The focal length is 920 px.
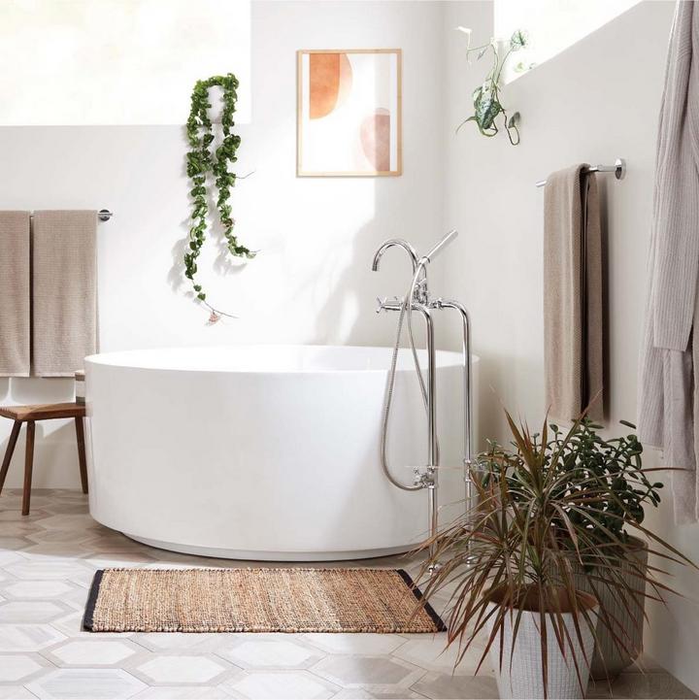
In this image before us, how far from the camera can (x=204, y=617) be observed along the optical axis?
8.03 feet

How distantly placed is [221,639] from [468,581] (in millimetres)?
788

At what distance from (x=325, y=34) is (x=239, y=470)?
228 cm

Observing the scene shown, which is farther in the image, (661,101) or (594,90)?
(594,90)

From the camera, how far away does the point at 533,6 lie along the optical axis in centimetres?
337

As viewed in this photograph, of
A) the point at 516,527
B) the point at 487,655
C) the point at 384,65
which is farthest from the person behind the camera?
the point at 384,65

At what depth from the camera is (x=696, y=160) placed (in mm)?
1704

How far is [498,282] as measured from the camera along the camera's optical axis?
3.45m

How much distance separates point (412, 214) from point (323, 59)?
0.82m

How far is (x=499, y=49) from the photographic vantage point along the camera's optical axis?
3373 mm

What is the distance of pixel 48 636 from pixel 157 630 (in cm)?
27

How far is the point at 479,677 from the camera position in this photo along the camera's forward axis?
2090 mm

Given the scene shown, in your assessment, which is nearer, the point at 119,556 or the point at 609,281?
the point at 609,281

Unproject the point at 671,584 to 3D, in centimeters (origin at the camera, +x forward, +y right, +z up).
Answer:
(211, 74, -54)

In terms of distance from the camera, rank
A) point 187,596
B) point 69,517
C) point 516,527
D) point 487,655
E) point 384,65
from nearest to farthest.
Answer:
point 516,527 → point 487,655 → point 187,596 → point 69,517 → point 384,65

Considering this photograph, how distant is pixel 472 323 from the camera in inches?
151

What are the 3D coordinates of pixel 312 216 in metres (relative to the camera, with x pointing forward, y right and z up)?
(4.28, -0.17, 0.62)

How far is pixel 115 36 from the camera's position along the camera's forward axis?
4336 millimetres

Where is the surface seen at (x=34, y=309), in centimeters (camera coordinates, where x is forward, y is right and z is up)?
(407, -140, 18)

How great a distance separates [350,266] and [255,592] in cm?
199

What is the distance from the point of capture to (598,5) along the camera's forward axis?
3.05m

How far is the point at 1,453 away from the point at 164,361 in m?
0.93

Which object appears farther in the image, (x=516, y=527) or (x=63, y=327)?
(x=63, y=327)
